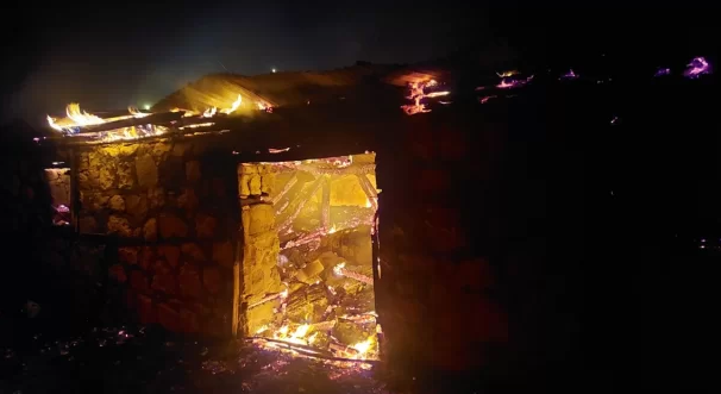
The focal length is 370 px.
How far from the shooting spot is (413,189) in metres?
4.04

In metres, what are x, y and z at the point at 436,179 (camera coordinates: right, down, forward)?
(0.79, -0.19, 3.93)

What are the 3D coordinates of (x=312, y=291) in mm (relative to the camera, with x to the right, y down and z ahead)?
(-941, 1834, 7302)

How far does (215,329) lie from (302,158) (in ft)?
8.74

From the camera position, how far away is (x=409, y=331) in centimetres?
411

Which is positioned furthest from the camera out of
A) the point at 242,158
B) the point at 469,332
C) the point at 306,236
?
the point at 306,236

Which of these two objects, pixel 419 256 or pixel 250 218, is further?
pixel 250 218

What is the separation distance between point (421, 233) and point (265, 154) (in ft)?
7.21

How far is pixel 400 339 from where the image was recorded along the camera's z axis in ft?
13.6

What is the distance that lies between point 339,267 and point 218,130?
14.7 ft

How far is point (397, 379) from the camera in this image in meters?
4.05

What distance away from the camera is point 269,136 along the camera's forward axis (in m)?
4.72

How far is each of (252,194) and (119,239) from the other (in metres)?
2.29

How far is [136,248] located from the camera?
5.59m

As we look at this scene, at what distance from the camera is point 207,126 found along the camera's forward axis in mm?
4774

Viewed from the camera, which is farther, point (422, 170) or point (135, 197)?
point (135, 197)

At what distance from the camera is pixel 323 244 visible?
8917mm

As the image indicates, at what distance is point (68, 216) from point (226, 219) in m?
3.34

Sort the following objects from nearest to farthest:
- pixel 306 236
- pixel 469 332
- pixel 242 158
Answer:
pixel 469 332 → pixel 242 158 → pixel 306 236

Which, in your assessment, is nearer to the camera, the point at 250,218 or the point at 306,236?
the point at 250,218

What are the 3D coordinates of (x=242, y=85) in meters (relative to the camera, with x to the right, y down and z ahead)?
(-1.16, -1.10, 3.66)

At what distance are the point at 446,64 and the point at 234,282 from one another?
379 centimetres

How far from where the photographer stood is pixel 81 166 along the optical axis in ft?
19.4
